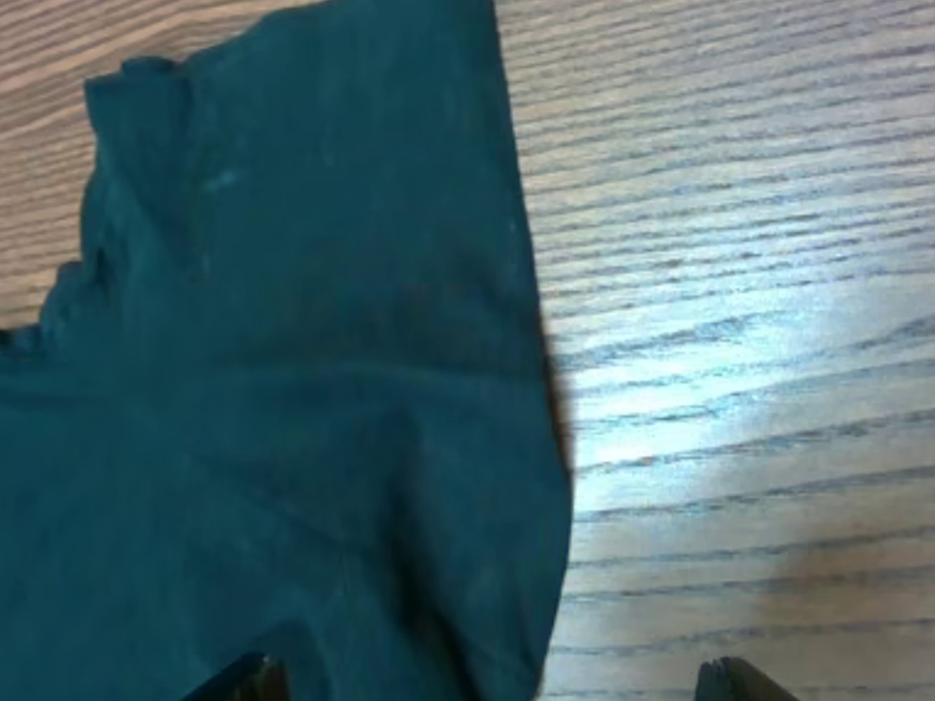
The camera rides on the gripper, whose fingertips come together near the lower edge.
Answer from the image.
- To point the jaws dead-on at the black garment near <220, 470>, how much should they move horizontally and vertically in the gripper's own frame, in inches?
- It's 2.9 inches left and 1.4 inches down in the gripper's frame.
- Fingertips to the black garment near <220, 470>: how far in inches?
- Around 5.7 inches, I'd say.
